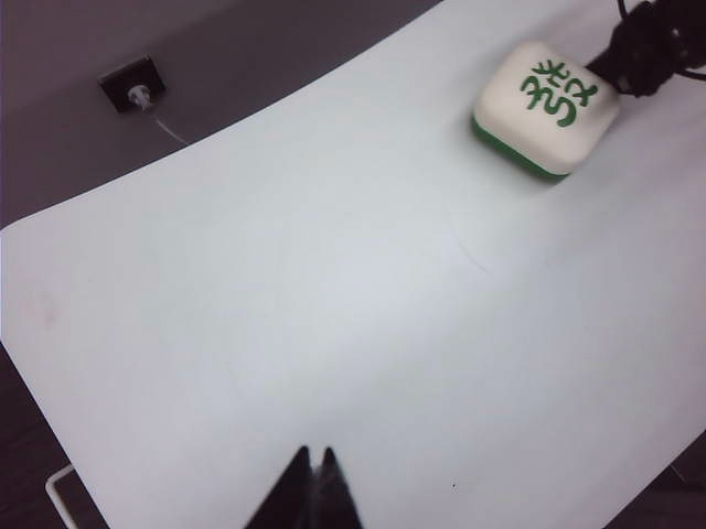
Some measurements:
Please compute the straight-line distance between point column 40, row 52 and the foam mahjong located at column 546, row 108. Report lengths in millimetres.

633mm

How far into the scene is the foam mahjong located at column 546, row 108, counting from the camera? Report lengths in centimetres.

41.7cm

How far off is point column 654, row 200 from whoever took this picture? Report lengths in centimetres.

45.5cm

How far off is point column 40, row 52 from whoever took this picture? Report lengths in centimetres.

64.9cm

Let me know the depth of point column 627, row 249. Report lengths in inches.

17.3in

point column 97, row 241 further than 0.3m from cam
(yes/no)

yes

